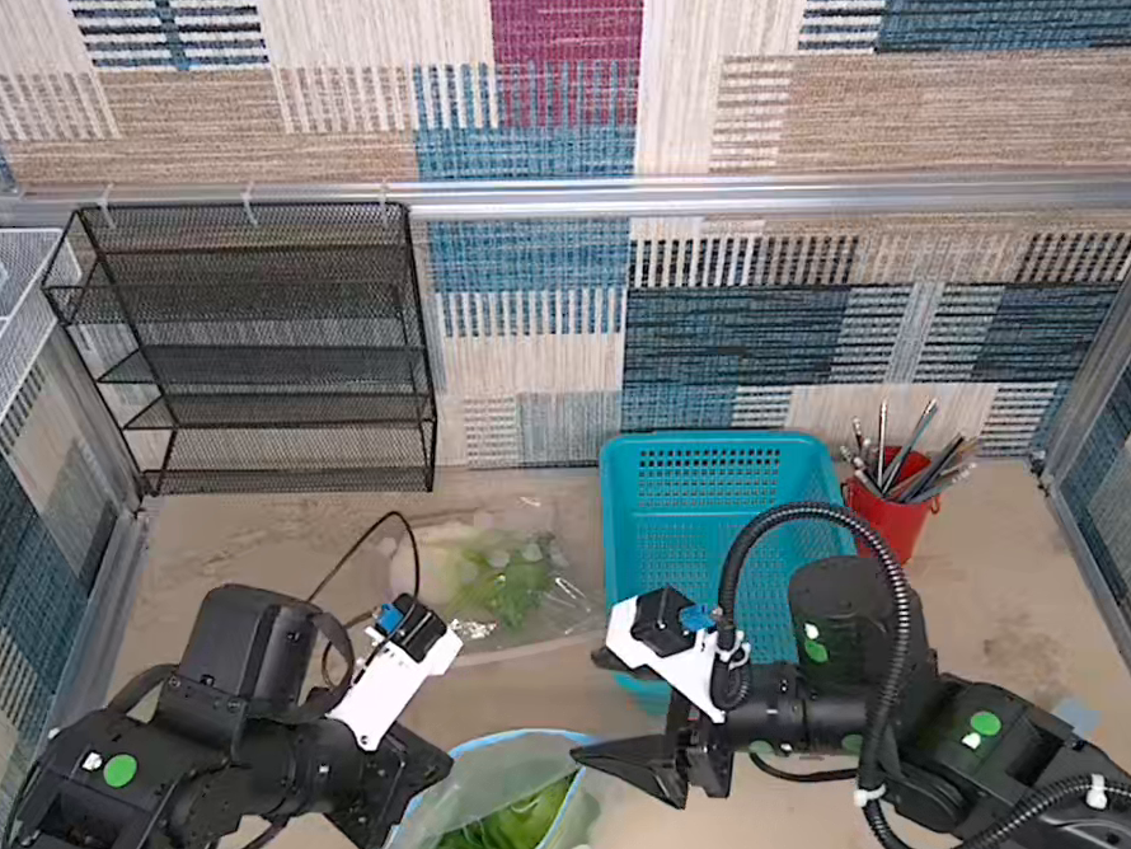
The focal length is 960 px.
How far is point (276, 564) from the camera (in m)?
1.148
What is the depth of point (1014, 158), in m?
0.954
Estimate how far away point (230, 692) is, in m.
0.498
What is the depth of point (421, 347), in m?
1.085
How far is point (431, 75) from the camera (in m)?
0.875
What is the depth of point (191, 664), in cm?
50.5
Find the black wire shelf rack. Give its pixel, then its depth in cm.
(219, 339), 110.9 cm
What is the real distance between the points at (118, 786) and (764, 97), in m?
0.809
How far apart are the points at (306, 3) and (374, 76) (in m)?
0.081
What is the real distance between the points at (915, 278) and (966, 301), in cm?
7.7
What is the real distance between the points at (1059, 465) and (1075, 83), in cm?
50.1
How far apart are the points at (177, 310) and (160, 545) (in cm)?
29.0
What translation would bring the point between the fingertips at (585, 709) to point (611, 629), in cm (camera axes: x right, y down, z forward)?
1.3, -6.1, -8.9
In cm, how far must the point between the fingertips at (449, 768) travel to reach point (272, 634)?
21.1
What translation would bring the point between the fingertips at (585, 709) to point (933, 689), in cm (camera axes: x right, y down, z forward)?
19.9, -2.8, -10.7
